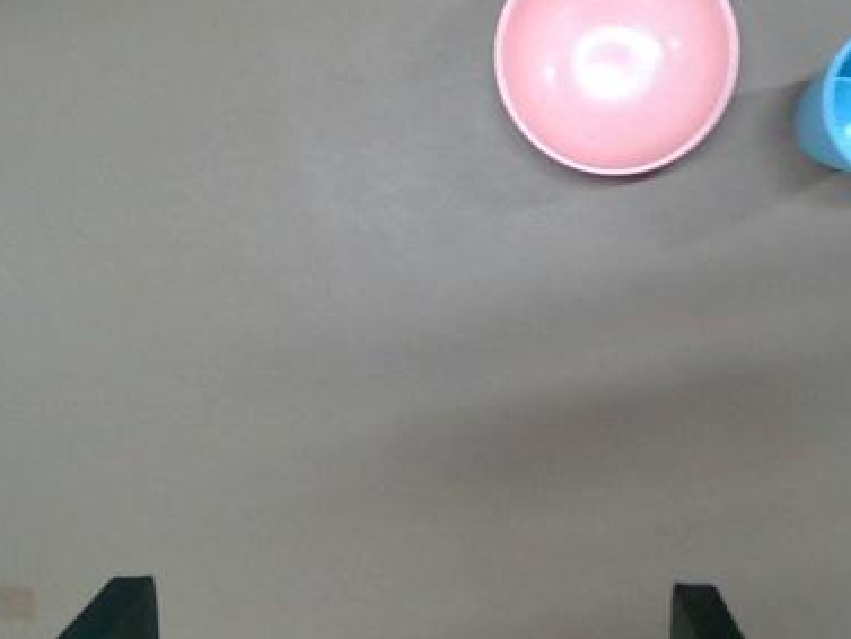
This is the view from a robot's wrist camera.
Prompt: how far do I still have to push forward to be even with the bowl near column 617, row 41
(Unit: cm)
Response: 38.7 centimeters

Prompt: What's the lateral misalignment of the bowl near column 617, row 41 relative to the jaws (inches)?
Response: 3.9 inches right

